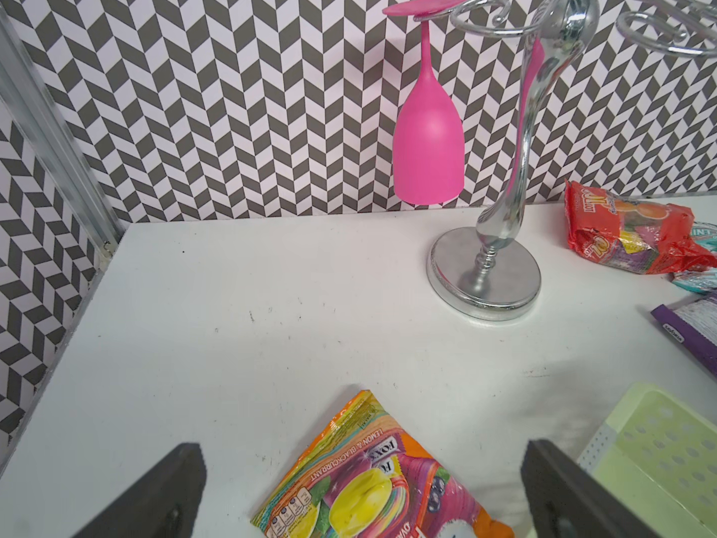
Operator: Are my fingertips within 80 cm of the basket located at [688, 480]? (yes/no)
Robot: Yes
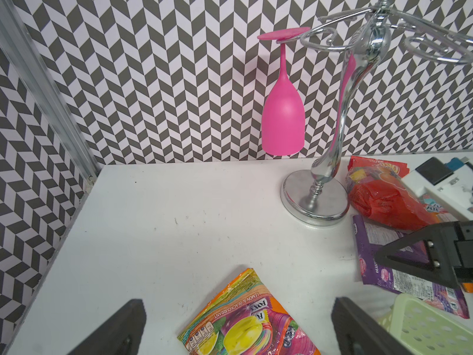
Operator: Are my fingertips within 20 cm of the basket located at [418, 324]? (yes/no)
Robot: No
